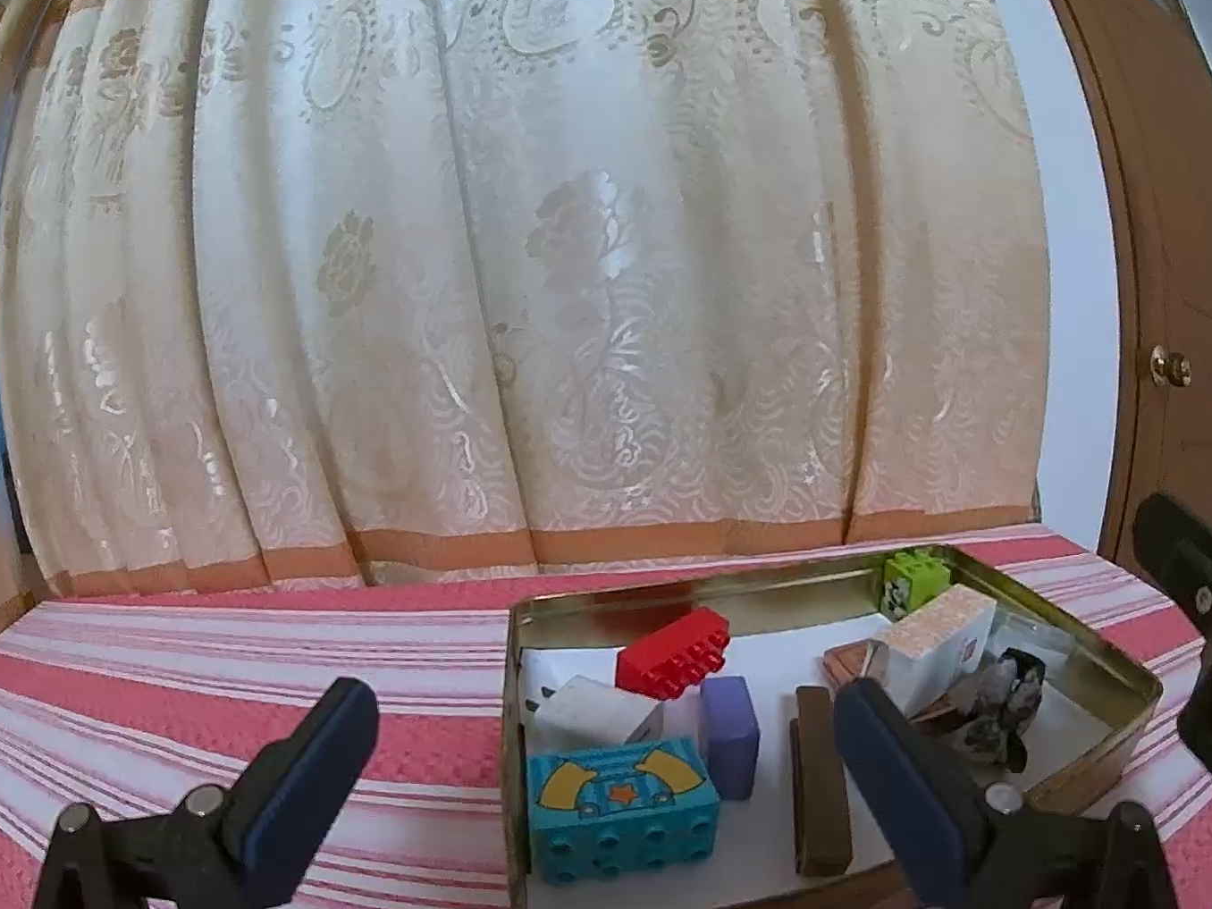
Scanning the photo from right to left, which object comes up first: the teal studded block at pixel 625,810 or the brown bar?
Answer:
the brown bar
A scan reads the image's pixels row by row starting from the bottom. Which does it reach first, the red brick at pixel 674,653 or the teal studded block at pixel 625,810?
Answer:
the teal studded block
If the brown bar were shoved straight toward the teal studded block at pixel 625,810, which way would it slide in the camera's view, right or left?
Answer:
left
Which would a lidar pulse from the camera bounce back from sooner: the red brick at pixel 674,653 or the brown bar?
Answer:
the brown bar
Pulling a blind down over this picture from the top, which disappears first: the brown bar or the red brick at pixel 674,653?
Answer:
the red brick
